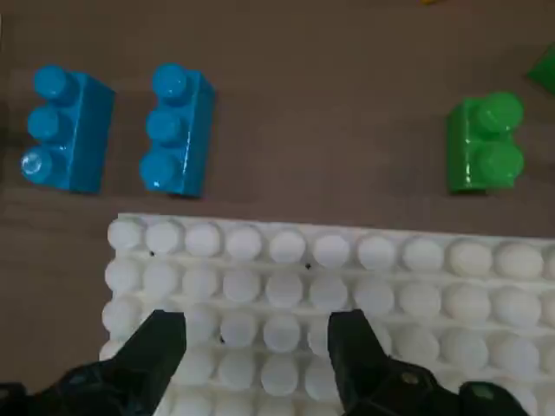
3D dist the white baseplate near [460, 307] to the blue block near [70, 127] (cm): 31.7
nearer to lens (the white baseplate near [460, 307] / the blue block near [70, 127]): white baseplate
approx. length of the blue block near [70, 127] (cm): 9.2
